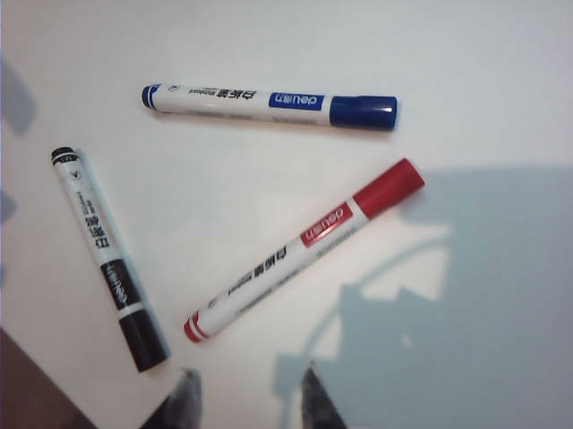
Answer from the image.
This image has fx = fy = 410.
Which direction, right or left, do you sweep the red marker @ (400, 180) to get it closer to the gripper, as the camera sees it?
left

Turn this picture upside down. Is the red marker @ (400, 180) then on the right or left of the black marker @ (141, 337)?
left

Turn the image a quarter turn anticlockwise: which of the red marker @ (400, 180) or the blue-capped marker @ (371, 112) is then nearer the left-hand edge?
the blue-capped marker

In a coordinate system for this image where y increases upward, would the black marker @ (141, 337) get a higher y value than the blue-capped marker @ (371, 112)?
no

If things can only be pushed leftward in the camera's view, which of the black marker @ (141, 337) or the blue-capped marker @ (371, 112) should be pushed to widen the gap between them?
the black marker

